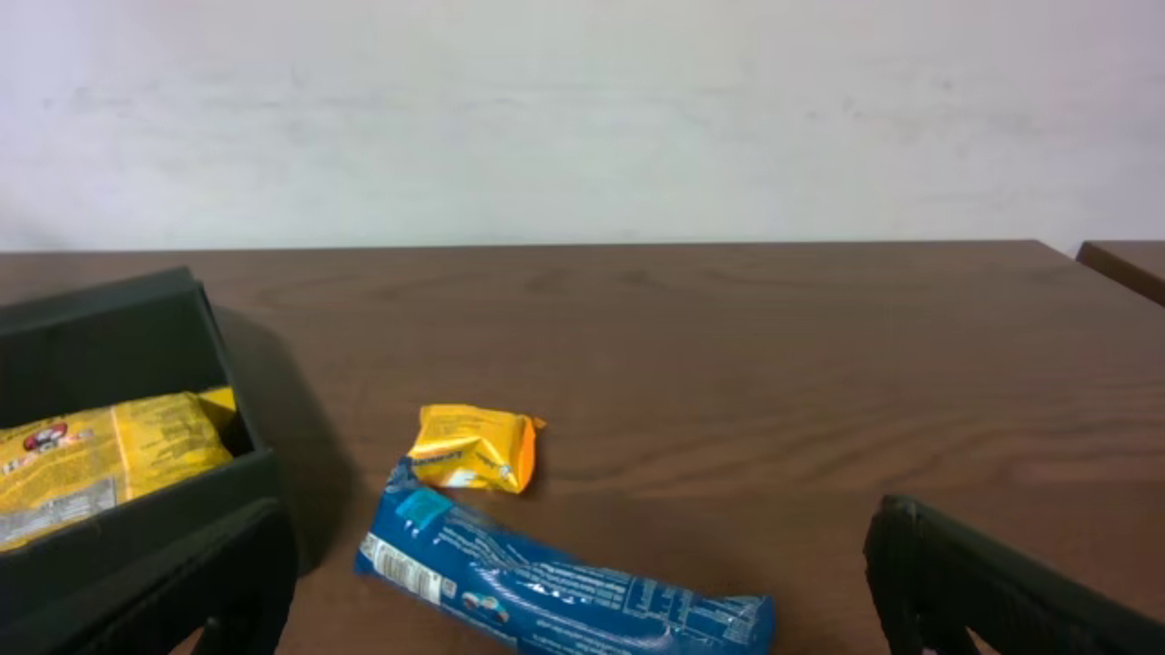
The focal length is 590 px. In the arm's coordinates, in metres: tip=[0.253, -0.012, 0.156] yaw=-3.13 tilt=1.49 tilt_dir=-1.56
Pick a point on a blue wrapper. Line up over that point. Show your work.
Blue wrapper: at (556, 606)
Where the gripper would land: below the image
Offset right in the image ≈ -0.010 m
Offset up in the image ≈ 0.078 m
Image right, in the arm's axes = (cos(yaw), sin(yaw)) = (cos(-3.13), sin(-3.13)) = (-1.000, -0.012)
Image up, in the arm's axes = (-sin(yaw), cos(yaw)) = (0.012, -1.000)
Move = offset right · image right + offset up · image up = -0.010 · (-1.000, -0.012) + 0.078 · (0.012, -1.000) = (0.011, -0.078) m
Target = tip + move = (0.253, -0.012) + (0.011, -0.078) = (0.264, -0.090) m
Length of the move = √(0.011² + (-0.078)²) = 0.079 m
Lined up before moving (within 0.02 m)? 0.079 ≥ 0.02, so no
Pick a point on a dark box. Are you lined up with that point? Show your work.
Dark box: at (111, 344)
Where the gripper would land: below the image
Offset right in the image ≈ -0.271 m
Offset up in the image ≈ 0.221 m
Image right, in the arm's axes = (cos(yaw), sin(yaw)) = (cos(-3.13), sin(-3.13)) = (-1.000, -0.012)
Image up, in the arm's axes = (-sin(yaw), cos(yaw)) = (0.012, -1.000)
Move = offset right · image right + offset up · image up = -0.271 · (-1.000, -0.012) + 0.221 · (0.012, -1.000) = (0.274, -0.218) m
Target = tip + move = (0.253, -0.012) + (0.274, -0.218) = (0.527, -0.230) m
Length of the move = √(0.274² + (-0.218)²) = 0.350 m
Lined up (within 0.02 m)? 0.350 ≥ 0.02, so no
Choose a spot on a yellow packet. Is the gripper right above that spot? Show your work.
Yellow packet: at (470, 453)
Where the gripper would land: below the image
Offset right in the image ≈ -0.059 m
Offset up in the image ≈ 0.173 m
Image right, in the arm's axes = (cos(yaw), sin(yaw)) = (cos(-3.13), sin(-3.13)) = (-1.000, -0.012)
Image up, in the arm's axes = (-sin(yaw), cos(yaw)) = (0.012, -1.000)
Move = offset right · image right + offset up · image up = -0.059 · (-1.000, -0.012) + 0.173 · (0.012, -1.000) = (0.061, -0.172) m
Target = tip + move = (0.253, -0.012) + (0.061, -0.172) = (0.314, -0.184) m
Length of the move = √(0.061² + (-0.172)²) = 0.182 m
Lined up (within 0.02 m)? 0.182 ≥ 0.02, so no
